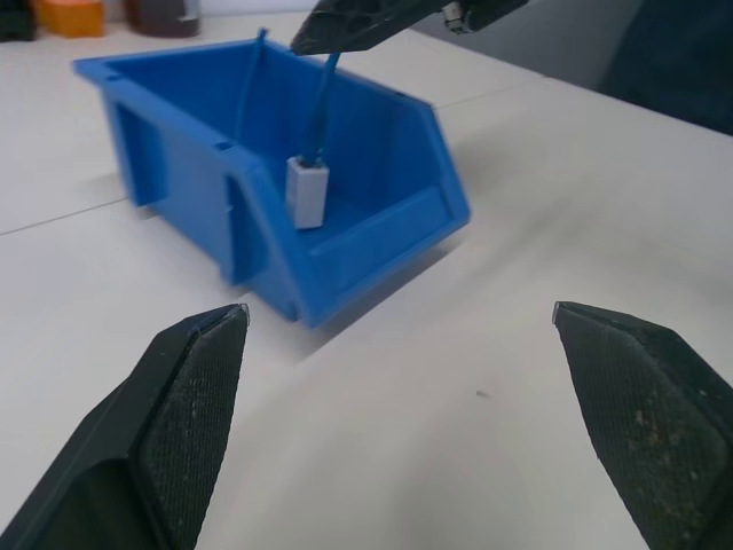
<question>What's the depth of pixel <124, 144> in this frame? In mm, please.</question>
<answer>That's 224 mm.</answer>
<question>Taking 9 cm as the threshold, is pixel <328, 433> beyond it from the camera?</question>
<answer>Yep</answer>
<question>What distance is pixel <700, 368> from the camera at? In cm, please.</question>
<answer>It's 6.7 cm away.</answer>
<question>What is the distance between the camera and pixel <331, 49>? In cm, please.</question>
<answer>It's roughly 19.7 cm from the lens.</answer>
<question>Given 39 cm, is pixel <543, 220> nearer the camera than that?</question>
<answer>Yep</answer>
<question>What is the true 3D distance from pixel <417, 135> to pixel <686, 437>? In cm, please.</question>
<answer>Estimated: 19.9 cm.</answer>
